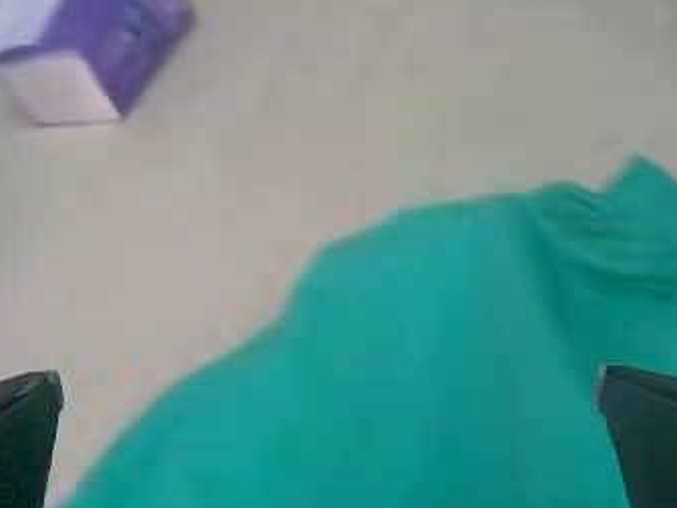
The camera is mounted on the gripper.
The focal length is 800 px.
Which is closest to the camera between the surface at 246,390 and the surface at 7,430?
the surface at 7,430
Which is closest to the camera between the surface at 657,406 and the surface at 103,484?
the surface at 657,406
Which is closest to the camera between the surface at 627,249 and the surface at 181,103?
the surface at 627,249
